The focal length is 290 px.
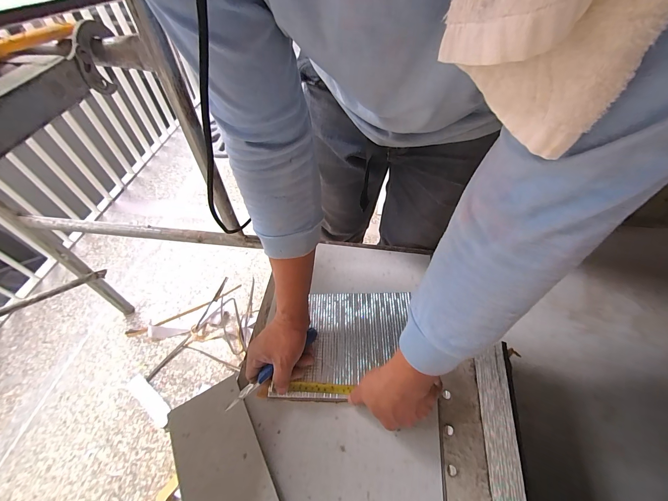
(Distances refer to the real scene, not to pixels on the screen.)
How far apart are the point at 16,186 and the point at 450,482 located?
5.100 feet

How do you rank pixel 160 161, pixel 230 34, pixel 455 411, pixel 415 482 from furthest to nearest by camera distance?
pixel 160 161, pixel 455 411, pixel 415 482, pixel 230 34

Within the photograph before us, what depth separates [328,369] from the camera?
1.576ft

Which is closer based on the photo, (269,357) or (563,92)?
(563,92)

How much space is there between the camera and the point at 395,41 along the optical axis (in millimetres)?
202

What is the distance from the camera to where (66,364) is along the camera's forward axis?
39.08 inches

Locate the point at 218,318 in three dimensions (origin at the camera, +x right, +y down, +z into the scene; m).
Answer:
(-0.421, 0.248, 1.053)

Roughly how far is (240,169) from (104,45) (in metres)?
0.294

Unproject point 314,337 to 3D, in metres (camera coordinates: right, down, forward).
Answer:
(-0.033, 0.144, 0.475)

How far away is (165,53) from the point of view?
393 millimetres

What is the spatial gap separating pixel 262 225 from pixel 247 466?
0.344 m

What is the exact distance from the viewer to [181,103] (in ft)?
1.440

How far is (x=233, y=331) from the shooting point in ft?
3.399

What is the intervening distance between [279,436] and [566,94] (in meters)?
0.505

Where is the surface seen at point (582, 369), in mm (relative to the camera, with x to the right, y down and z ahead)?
(796, 382, 923)

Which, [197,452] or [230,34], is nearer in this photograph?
[230,34]

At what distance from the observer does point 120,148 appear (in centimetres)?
150.1

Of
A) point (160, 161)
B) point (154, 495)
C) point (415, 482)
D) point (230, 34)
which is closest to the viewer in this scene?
point (230, 34)

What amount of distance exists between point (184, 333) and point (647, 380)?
1.512 metres

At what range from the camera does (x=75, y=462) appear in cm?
83.0

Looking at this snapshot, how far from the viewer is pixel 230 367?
0.966 meters

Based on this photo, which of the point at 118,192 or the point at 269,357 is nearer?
the point at 269,357

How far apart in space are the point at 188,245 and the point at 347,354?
106.3cm
